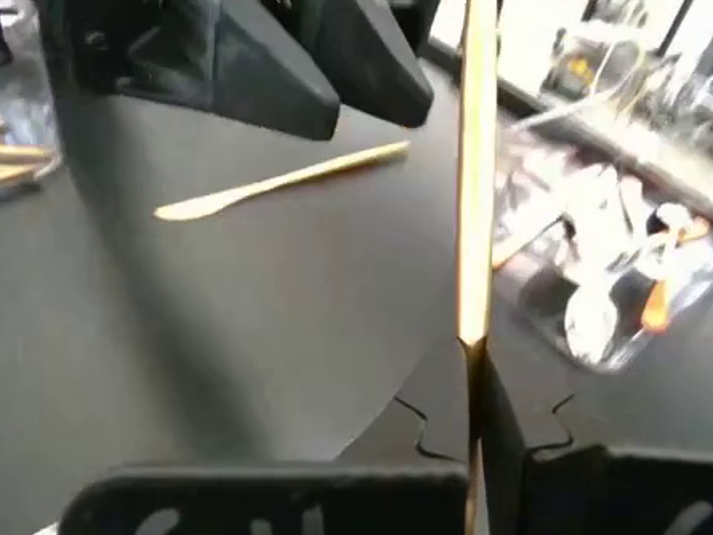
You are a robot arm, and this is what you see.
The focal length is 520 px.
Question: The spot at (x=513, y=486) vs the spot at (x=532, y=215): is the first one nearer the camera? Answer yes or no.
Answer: yes

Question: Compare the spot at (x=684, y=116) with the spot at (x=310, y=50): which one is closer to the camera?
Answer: the spot at (x=310, y=50)

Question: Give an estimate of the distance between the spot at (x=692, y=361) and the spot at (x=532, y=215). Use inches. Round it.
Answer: 7 inches

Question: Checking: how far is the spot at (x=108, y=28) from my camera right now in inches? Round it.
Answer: 6 inches

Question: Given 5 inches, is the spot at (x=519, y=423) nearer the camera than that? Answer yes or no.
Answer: yes

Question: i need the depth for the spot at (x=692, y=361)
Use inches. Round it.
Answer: 13 inches

